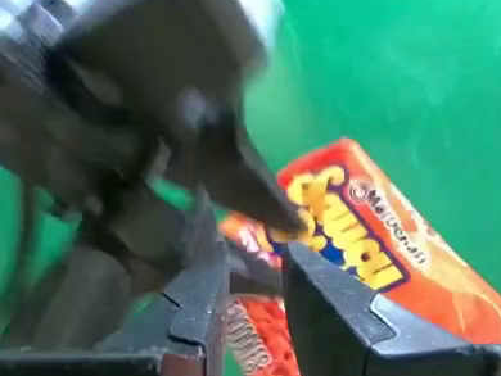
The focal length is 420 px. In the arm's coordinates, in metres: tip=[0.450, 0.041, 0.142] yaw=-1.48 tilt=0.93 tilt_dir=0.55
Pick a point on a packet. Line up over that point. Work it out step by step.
Packet: at (395, 266)
Going straight down, the gripper lands at: (378, 328)
Error right in the image ≈ 0.019 m
Error up in the image ≈ 0.019 m
Image right, in the arm's axes = (cos(yaw), sin(yaw)) = (cos(-1.48), sin(-1.48)) = (0.091, -0.996)
Image up, in the arm's axes = (-sin(yaw), cos(yaw)) = (0.996, 0.091)
Move = error right × image right + error up × image up = 0.019 × (0.091, -0.996) + 0.019 × (0.996, 0.091) = (0.021, -0.017) m
New position = tip + move = (0.450, 0.041) + (0.021, -0.017) = (0.471, 0.024) m
Distance to move = √(0.021² + (-0.017)²) = 0.027 m
Already lined up (within 0.02 m)? 0.027 ≥ 0.02, so no
